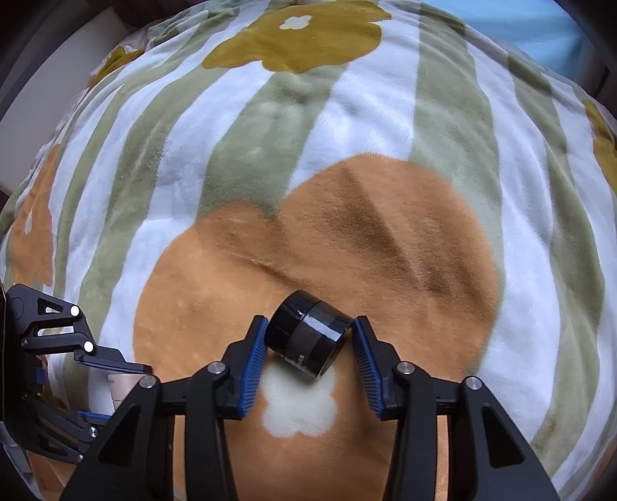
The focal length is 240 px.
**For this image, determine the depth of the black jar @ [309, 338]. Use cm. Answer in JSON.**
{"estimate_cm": 10.3}

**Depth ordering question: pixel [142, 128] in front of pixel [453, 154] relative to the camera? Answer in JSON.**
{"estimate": false}

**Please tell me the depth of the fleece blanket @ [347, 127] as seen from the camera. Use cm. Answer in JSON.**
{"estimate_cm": 14.5}

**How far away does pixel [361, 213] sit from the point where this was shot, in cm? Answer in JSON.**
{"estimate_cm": 13.1}

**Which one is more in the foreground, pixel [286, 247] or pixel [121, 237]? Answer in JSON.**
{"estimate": "pixel [286, 247]"}

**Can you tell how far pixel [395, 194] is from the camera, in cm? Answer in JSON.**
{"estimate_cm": 12.9}

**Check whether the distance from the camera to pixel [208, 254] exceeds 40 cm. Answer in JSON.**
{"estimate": false}

